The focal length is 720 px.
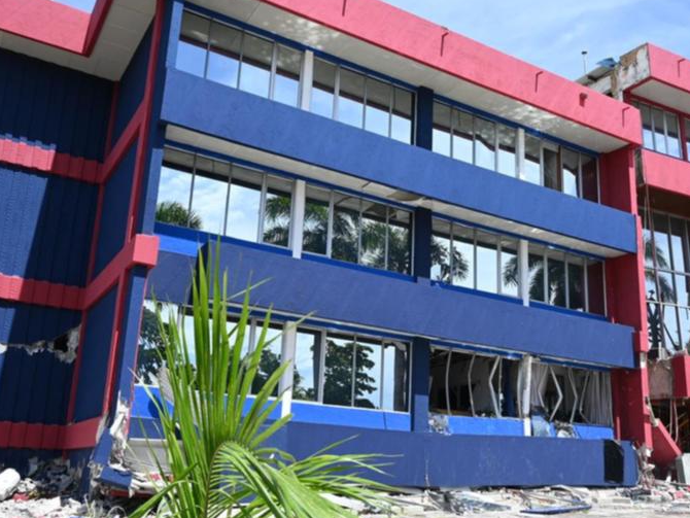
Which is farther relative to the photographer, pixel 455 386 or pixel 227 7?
pixel 455 386

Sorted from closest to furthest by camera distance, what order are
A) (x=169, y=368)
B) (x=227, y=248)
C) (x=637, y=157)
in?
(x=169, y=368)
(x=227, y=248)
(x=637, y=157)

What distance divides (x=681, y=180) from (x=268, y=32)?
46.5 ft

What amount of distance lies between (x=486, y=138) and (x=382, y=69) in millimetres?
4025

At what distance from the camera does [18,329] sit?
16.1 m

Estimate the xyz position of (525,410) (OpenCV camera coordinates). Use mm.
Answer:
(4839, 4052, 19283)

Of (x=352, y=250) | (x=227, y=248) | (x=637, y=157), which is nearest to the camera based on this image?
(x=227, y=248)

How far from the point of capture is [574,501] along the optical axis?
16489 mm

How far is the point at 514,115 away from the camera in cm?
2067

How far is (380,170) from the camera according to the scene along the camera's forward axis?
1717cm

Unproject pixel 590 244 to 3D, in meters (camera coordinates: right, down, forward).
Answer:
(7.24, -0.43, 21.15)

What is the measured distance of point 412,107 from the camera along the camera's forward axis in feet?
63.6

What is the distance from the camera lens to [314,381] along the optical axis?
16289mm

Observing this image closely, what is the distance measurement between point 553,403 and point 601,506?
453 cm

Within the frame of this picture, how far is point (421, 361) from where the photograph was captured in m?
17.6

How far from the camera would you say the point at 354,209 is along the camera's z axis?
1801 cm

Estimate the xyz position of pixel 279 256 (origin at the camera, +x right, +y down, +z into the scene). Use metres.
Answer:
(-1.37, -0.04, 15.22)

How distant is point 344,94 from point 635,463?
504 inches

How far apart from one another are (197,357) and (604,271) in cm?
2183

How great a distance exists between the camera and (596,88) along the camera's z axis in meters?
24.5

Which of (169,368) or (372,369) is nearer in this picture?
(169,368)

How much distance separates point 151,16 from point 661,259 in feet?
57.7

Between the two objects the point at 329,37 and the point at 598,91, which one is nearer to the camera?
the point at 329,37
